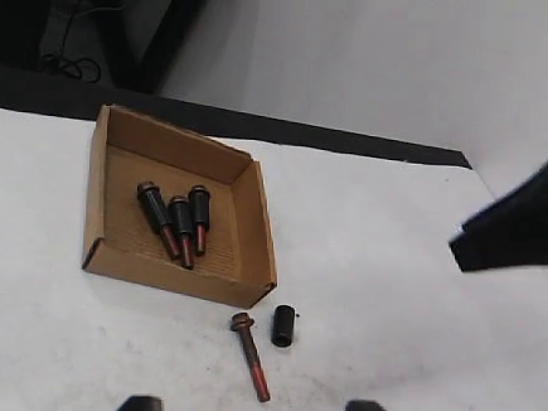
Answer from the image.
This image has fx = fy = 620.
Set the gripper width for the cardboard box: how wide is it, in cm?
15.9cm.
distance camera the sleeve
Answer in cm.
52.4cm.
